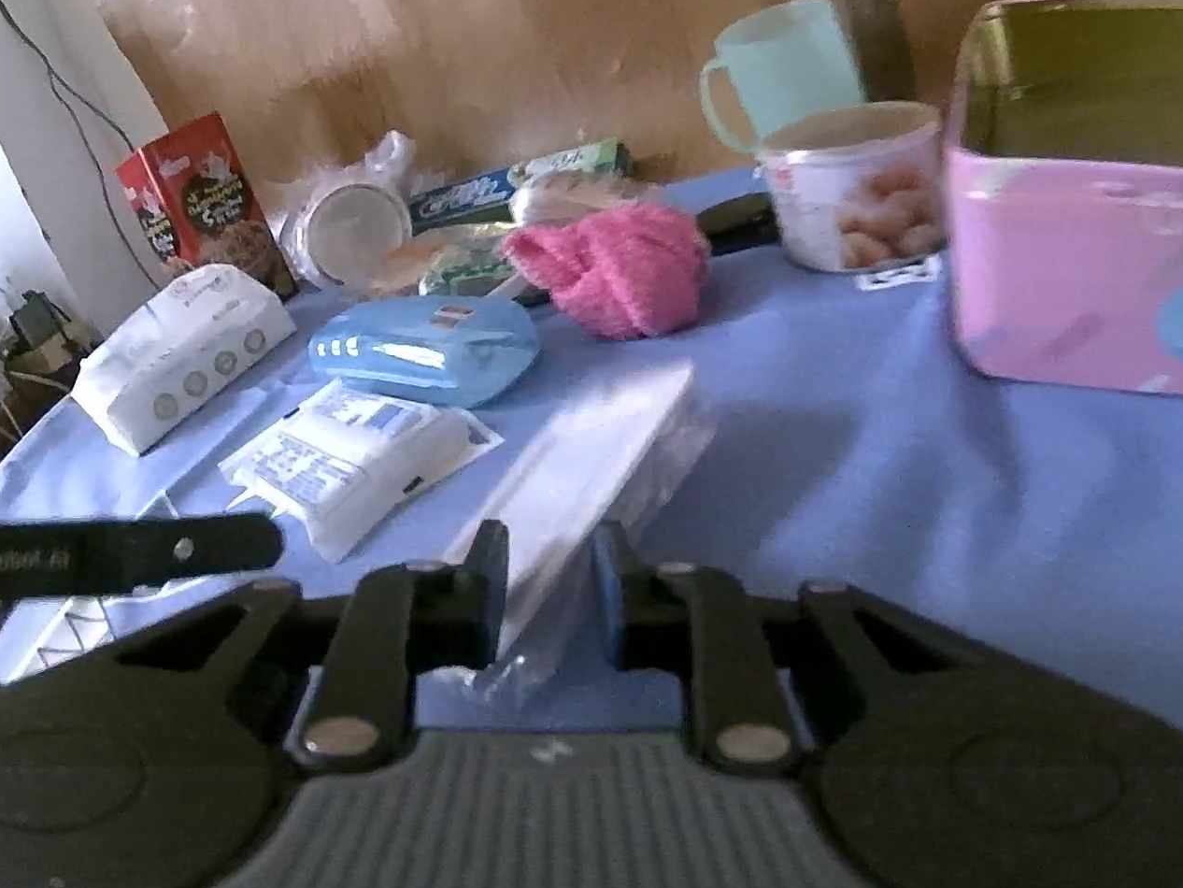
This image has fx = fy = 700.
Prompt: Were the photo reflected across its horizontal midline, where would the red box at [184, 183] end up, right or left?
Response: Left

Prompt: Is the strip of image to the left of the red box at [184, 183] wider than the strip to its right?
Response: No

